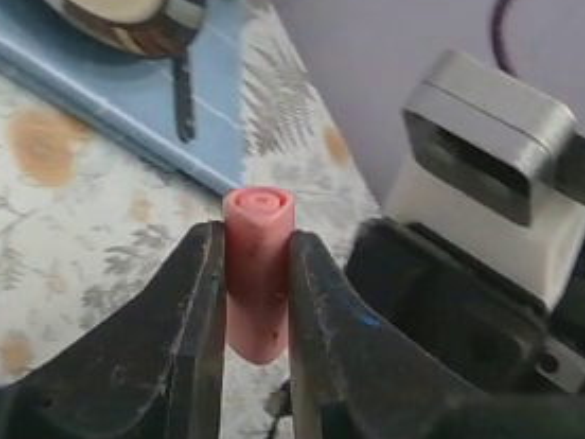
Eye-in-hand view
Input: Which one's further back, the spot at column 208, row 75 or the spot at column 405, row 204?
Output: the spot at column 208, row 75
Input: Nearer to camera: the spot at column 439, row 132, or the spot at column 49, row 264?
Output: the spot at column 439, row 132
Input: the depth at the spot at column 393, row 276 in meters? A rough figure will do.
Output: about 0.25 meters
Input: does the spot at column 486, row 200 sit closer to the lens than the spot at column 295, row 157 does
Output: yes
